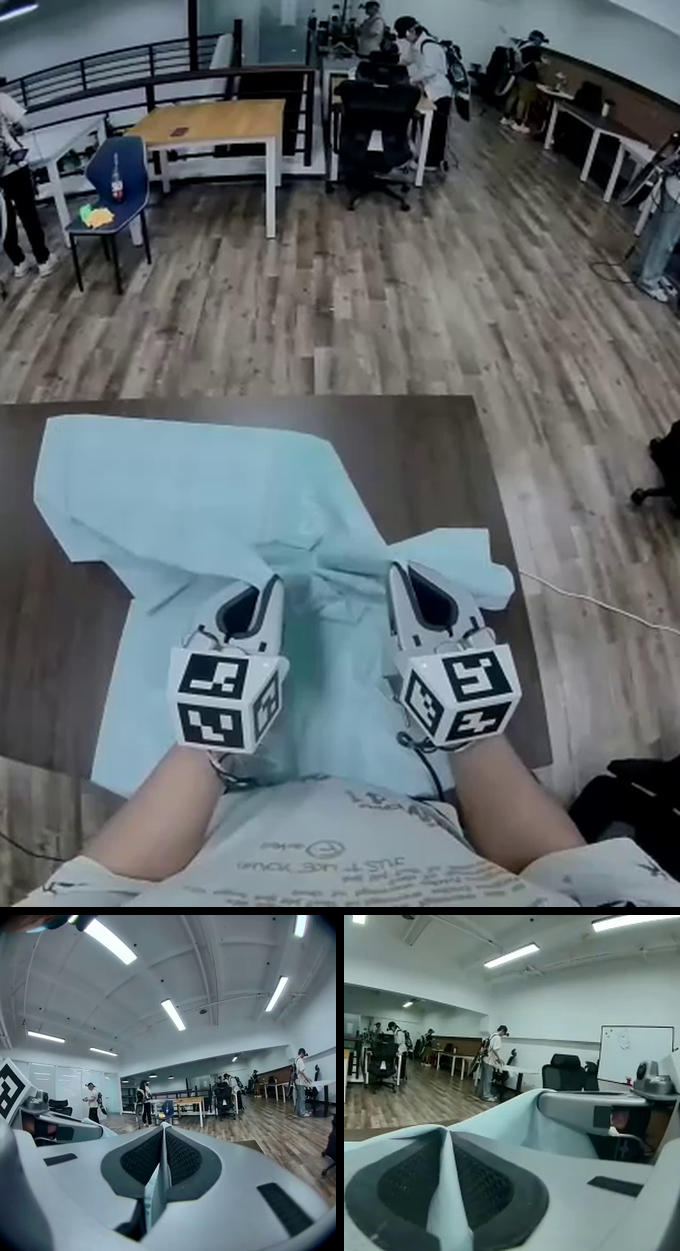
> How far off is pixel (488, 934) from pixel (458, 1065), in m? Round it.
4.3 m
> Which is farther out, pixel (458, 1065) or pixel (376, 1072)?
pixel (458, 1065)
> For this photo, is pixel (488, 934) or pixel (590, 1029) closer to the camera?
pixel (488, 934)
